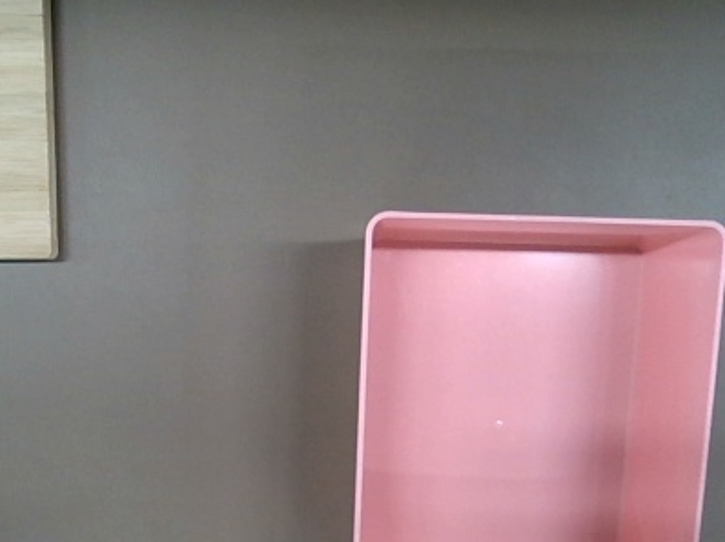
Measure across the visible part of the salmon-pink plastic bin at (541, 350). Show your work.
Real span ≈ 25.4 cm
Edge pixels: (357, 437), (705, 449)
Span in the image = √((705 - 357)² + (449 - 437)²) = 348 px
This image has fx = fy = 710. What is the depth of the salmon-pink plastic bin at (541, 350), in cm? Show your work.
Depth = focal length × real span / span in the image = 710 × 25.4 / 348 = 51.8 cm
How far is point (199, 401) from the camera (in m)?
0.585
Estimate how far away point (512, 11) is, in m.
0.542
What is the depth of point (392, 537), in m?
0.595
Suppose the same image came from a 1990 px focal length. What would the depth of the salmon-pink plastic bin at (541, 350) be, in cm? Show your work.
Depth = focal length × real span / span in the image = 1990 × 25.4 / 348 = 145.2 cm
